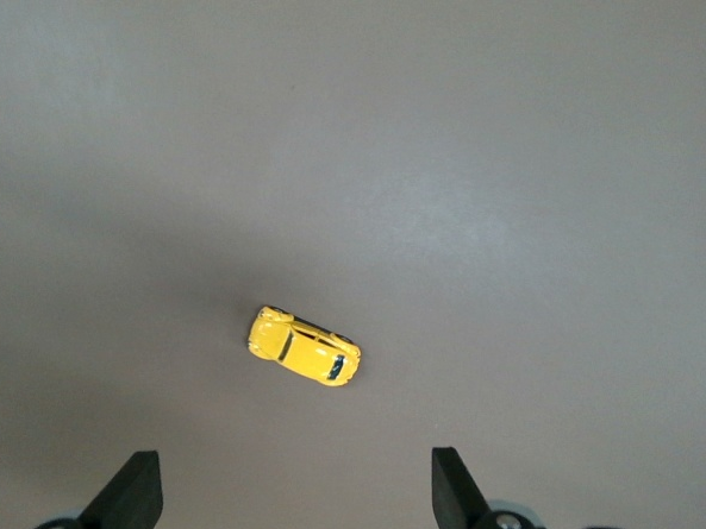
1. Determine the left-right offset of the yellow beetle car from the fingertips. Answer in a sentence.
The left/right displacement of the yellow beetle car relative to the tool tip is 0.005 meters right.
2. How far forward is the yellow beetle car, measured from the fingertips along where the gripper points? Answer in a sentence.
To be level with the yellow beetle car, the gripper must still advance 0.242 meters.
